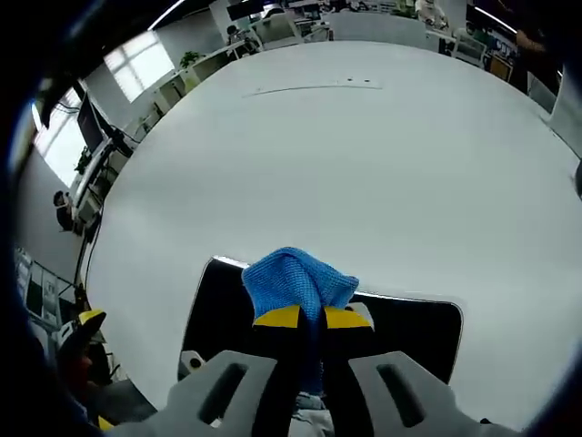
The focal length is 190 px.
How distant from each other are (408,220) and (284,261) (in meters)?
0.11

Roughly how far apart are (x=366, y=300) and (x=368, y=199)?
0.292 ft

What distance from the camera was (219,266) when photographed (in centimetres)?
16.1

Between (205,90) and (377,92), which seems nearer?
(377,92)

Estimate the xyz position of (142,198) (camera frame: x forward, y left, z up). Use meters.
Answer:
(0.251, 0.282, 0.041)

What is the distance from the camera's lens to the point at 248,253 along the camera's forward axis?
0.16 m

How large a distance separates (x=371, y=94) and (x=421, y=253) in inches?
10.60

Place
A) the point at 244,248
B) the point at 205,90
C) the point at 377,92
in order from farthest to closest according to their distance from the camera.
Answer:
the point at 205,90, the point at 377,92, the point at 244,248

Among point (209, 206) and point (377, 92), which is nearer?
point (209, 206)

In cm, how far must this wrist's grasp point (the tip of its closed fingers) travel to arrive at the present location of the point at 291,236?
6.0

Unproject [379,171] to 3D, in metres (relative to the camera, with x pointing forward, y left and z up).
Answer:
(0.178, -0.079, 0.051)

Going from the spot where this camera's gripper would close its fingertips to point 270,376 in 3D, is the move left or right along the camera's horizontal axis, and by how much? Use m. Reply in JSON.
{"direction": "left", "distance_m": 0.022}

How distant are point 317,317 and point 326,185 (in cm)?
12.3

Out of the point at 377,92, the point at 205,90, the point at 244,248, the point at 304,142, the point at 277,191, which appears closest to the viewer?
the point at 244,248

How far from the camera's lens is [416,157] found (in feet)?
0.59

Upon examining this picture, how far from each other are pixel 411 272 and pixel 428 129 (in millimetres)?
198

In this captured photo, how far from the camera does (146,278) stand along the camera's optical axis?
177mm

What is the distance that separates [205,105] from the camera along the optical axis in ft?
1.22

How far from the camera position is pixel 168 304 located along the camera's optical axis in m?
0.16

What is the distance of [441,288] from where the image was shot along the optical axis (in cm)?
11.6

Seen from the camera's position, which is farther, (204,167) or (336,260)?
(204,167)

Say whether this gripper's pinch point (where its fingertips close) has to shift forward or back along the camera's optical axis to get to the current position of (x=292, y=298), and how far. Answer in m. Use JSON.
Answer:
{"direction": "back", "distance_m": 0.020}

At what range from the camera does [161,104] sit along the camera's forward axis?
10.144 ft

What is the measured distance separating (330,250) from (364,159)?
0.11m

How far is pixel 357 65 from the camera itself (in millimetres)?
323

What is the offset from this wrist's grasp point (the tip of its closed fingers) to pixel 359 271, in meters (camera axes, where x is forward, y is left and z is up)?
(0.011, -0.033, 0.017)

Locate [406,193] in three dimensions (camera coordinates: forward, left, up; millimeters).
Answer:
(161, -100, 27)
